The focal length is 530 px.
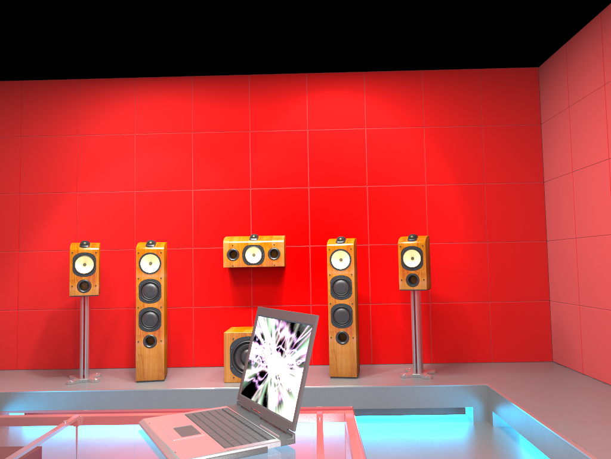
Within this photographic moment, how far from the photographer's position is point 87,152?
459 cm

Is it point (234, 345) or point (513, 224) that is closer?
point (234, 345)

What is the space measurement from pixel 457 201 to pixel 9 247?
12.7 feet

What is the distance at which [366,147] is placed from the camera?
454 cm

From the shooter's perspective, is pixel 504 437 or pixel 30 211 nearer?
pixel 504 437

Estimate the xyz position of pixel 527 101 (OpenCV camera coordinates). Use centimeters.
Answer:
(190, -110, 454)

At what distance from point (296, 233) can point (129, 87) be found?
194cm

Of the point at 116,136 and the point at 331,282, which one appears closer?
the point at 331,282

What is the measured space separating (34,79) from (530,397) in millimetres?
4654

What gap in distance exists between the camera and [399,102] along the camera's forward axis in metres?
4.56

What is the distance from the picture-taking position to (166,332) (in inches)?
163

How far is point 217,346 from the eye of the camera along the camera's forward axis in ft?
14.6

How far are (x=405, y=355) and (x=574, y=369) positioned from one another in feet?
4.18

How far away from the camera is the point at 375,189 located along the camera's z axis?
4519 mm

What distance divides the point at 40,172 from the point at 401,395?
350cm

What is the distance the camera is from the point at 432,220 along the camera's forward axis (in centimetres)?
449

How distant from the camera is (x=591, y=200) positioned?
3.74 meters

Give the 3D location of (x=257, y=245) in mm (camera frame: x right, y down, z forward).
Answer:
(-388, 128, 4278)

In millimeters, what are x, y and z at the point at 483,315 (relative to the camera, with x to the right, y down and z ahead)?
(1487, 722, 4432)

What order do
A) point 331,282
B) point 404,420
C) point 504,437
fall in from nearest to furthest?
point 504,437 → point 404,420 → point 331,282

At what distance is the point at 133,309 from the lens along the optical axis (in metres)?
4.49

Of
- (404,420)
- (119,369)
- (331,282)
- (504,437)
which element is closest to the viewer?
(504,437)

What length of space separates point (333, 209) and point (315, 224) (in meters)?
0.20
